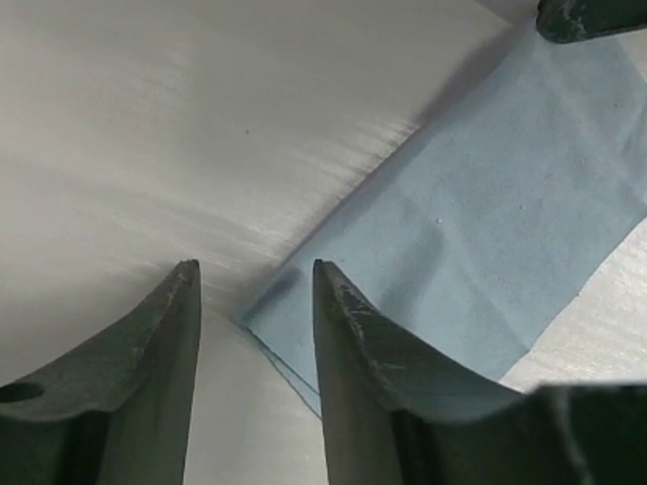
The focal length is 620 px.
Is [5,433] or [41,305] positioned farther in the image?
[41,305]

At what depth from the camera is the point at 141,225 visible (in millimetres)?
150

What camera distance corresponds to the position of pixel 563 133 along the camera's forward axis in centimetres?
19.2

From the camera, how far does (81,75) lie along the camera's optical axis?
14.4 centimetres

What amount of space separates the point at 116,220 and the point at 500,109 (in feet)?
0.37

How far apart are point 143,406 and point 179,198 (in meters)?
0.08

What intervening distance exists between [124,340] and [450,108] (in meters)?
0.12

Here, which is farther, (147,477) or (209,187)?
(209,187)

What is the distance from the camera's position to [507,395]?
78 mm

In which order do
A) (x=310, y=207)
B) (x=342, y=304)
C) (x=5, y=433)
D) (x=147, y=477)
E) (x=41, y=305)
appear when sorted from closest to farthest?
(x=5, y=433) < (x=147, y=477) < (x=342, y=304) < (x=41, y=305) < (x=310, y=207)

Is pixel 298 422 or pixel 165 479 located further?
pixel 298 422

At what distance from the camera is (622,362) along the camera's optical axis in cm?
20.1

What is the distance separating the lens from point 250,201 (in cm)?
15.9

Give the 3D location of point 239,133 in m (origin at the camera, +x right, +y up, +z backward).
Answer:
(-0.022, 0.028, -0.158)

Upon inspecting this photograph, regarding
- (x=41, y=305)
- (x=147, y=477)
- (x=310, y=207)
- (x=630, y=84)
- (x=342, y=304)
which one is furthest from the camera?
(x=630, y=84)

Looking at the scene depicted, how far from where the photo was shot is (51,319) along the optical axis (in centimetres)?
14.3

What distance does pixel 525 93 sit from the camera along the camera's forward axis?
18.7cm

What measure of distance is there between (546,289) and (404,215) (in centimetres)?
5.1

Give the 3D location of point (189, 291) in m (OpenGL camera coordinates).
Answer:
(-0.028, -0.010, -0.128)

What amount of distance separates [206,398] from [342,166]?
70 millimetres

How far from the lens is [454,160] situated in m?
0.18

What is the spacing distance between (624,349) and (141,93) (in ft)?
0.53

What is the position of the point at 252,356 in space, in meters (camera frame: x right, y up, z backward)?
(-0.019, -0.029, -0.160)
